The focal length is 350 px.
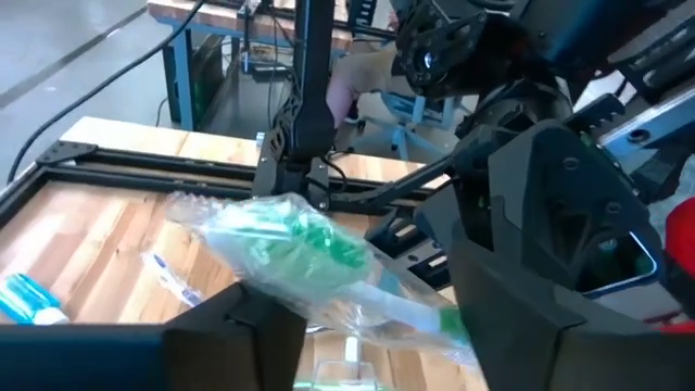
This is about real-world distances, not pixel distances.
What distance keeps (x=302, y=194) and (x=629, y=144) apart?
47.6cm

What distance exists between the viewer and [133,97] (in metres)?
2.210

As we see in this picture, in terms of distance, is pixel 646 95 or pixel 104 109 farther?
pixel 104 109

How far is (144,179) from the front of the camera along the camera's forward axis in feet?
1.798

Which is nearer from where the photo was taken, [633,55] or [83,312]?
[633,55]

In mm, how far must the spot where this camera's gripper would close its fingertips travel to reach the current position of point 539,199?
64

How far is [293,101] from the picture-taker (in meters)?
0.478

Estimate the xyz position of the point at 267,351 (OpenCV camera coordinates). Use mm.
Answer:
(-16, 29, 67)

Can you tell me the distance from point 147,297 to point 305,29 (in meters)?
0.372

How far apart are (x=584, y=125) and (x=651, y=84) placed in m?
0.023

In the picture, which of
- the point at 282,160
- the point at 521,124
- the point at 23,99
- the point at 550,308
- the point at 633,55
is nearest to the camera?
the point at 550,308

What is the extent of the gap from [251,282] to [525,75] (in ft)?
0.684

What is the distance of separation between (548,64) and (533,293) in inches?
6.69

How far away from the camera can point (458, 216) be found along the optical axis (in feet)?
0.468

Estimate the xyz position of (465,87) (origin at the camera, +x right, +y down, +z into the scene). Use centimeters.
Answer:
(8.0, -7.6, 24.2)

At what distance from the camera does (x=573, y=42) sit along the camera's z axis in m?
0.178

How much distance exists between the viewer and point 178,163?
0.586m

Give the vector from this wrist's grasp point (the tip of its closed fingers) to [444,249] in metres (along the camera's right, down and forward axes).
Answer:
(0.028, 0.001, 0.032)

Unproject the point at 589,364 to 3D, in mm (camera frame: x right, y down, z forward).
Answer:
(37, 25, 53)

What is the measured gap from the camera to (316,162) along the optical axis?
0.615 metres

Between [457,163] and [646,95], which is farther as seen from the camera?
[457,163]

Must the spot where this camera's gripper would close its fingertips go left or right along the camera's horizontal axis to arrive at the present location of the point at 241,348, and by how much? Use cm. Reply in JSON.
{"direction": "left", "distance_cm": 2.7}

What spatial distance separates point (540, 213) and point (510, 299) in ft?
0.213

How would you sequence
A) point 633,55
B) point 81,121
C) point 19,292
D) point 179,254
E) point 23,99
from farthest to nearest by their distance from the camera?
1. point 23,99
2. point 81,121
3. point 179,254
4. point 19,292
5. point 633,55

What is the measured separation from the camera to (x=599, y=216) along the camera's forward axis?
134 millimetres

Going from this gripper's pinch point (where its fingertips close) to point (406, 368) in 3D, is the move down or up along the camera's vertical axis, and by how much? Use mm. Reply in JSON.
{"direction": "down", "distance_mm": 185}

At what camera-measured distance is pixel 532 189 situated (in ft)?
0.406
